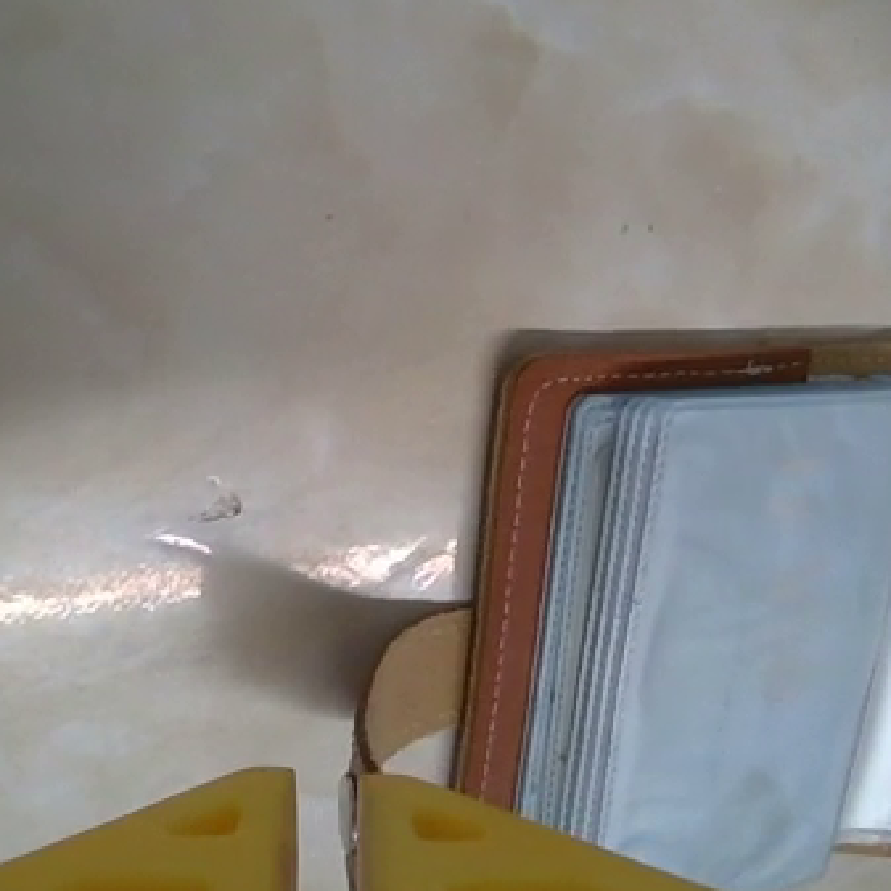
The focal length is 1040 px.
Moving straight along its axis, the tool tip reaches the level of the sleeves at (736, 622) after 71 millimetres.
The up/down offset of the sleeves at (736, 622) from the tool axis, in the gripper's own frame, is 29 millimetres down.
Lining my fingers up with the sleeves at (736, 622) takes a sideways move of 67 millimetres to the right.
